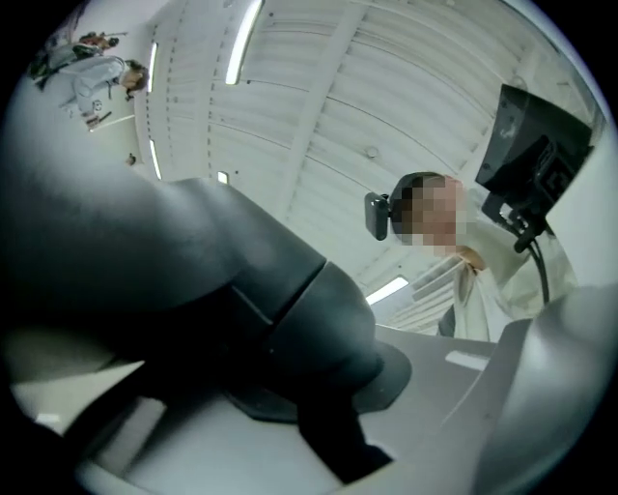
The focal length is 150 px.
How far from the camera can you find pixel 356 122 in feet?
3.936

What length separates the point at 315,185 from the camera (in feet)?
6.081

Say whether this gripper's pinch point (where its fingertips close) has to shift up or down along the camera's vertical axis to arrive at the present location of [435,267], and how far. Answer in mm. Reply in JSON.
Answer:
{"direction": "down", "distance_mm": 268}

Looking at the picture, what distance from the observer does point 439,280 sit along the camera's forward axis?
5.568 ft

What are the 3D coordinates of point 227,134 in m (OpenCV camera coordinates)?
(-1.299, -1.786, 1.843)

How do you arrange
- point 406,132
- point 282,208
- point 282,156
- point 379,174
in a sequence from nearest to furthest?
point 406,132
point 379,174
point 282,156
point 282,208

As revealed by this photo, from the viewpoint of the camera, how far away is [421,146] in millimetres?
1069

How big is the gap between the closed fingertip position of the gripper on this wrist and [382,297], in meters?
2.471

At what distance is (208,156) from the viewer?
2.259 metres

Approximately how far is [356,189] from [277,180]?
45.15 inches

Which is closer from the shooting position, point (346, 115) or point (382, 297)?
point (346, 115)

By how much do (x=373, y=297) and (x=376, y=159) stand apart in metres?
2.022

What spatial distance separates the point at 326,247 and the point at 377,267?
880mm

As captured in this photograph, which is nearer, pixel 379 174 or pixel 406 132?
pixel 406 132

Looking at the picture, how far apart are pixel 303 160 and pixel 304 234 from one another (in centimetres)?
119.1

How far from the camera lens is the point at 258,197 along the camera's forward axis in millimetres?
2397

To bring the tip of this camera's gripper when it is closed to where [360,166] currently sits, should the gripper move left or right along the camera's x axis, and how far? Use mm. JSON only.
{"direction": "right", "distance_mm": 588}

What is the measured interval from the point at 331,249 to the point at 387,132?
180.4 cm

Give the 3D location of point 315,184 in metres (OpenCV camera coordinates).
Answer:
(0.099, -0.809, 1.844)

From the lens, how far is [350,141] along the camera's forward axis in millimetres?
1353

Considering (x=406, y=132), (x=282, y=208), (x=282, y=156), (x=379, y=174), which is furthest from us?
(x=282, y=208)

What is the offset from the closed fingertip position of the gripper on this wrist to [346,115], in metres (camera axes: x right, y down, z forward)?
(0.392, -1.407, 1.085)

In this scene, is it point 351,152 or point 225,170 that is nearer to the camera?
point 351,152

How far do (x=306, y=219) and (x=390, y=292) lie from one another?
67.69 inches

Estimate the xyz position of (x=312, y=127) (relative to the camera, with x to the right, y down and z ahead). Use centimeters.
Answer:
(5.1, -132.0, 136.5)

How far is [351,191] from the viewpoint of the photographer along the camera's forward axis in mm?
1700

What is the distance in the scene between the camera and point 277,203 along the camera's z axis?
2.255 meters
